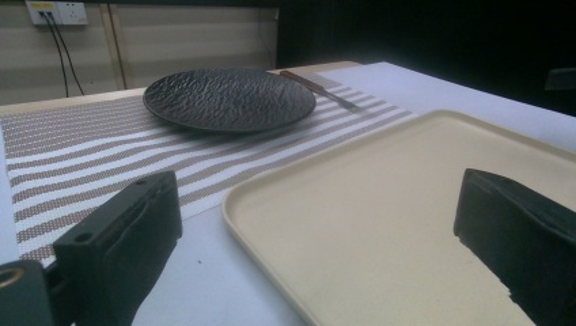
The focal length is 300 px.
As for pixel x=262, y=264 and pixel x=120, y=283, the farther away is pixel x=262, y=264.
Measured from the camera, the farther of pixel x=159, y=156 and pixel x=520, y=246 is pixel x=159, y=156.
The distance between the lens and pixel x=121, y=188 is 236 mm.
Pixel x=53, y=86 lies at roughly 1167 mm from the camera.
